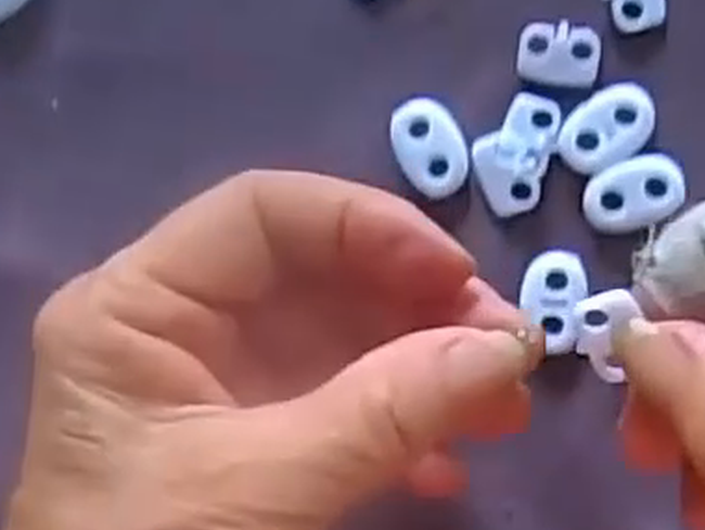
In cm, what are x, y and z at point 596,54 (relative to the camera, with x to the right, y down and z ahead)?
(5.6, -4.8, 26.8)

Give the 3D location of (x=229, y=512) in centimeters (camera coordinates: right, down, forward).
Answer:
(-2.1, 4.2, 20.1)

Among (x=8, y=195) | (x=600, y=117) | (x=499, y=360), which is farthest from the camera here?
(x=8, y=195)

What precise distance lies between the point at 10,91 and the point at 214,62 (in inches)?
2.02

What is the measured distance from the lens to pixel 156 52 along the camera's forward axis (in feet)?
0.95

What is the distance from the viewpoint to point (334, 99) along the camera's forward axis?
11.04 inches

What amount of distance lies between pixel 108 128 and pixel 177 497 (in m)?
0.12

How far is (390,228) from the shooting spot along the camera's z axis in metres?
0.22

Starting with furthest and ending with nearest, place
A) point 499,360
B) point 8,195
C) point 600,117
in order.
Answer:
point 8,195
point 600,117
point 499,360

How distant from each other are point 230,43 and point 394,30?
0.04m

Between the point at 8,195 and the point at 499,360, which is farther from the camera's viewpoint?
the point at 8,195

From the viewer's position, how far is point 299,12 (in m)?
0.28

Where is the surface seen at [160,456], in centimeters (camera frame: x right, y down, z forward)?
(-3.4, 3.4, 20.8)

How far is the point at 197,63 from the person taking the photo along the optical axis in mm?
288

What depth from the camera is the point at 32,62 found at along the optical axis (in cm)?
29.2

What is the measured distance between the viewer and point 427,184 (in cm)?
27.2

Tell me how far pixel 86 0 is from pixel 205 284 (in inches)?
4.12

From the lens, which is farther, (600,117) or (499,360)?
(600,117)

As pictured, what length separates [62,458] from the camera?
21.2 centimetres

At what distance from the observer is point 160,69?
289 mm

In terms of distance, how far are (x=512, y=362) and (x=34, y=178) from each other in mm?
138

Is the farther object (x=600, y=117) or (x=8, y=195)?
(x=8, y=195)

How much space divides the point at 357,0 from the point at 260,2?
2.4 cm
